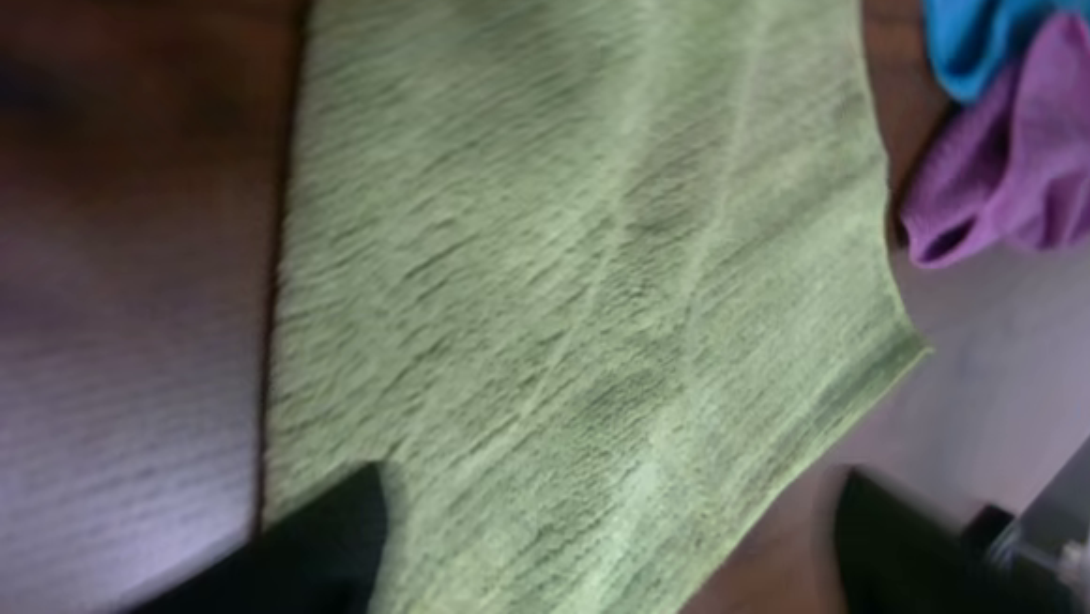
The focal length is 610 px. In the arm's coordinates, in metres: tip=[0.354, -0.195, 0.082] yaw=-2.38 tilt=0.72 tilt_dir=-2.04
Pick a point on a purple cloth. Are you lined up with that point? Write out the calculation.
Purple cloth: pixel (1053, 156)
Where the gripper would land if lowered vertically: (383, 340)
Gap right in the image ≈ 0.351 m
Gap up in the image ≈ 0.044 m
Image right, in the arm's axes = (cos(yaw), sin(yaw)) = (cos(-2.38), sin(-2.38)) = (-0.724, -0.690)
Image up, in the arm's axes = (-sin(yaw), cos(yaw)) = (0.690, -0.724)
Move = gap right × image right + gap up × image up = 0.351 × (-0.724, -0.690) + 0.044 × (0.690, -0.724) = (-0.224, -0.274) m
Target = tip + move = (0.354, -0.195) + (-0.224, -0.274) = (0.130, -0.469) m
Length of the move = √((-0.224)² + (-0.274)²) = 0.354 m
Lined up (within 0.02 m)? 0.354 ≥ 0.02, so no
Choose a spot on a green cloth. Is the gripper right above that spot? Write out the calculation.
Green cloth: pixel (593, 331)
Where the gripper would land if lowered vertically: (383, 340)
Gap right in the image ≈ 0.071 m
Gap up in the image ≈ -0.012 m
Image right, in the arm's axes = (cos(yaw), sin(yaw)) = (cos(-2.38), sin(-2.38)) = (-0.724, -0.690)
Image up, in the arm's axes = (-sin(yaw), cos(yaw)) = (0.690, -0.724)
Move = gap right × image right + gap up × image up = 0.071 × (-0.724, -0.690) + (-0.012) × (0.690, -0.724) = (-0.060, -0.040) m
Target = tip + move = (0.354, -0.195) + (-0.060, -0.040) = (0.294, -0.235) m
Length of the move = √((-0.060)² + (-0.040)²) = 0.072 m
Lined up (within 0.02 m)? 0.072 ≥ 0.02, so no
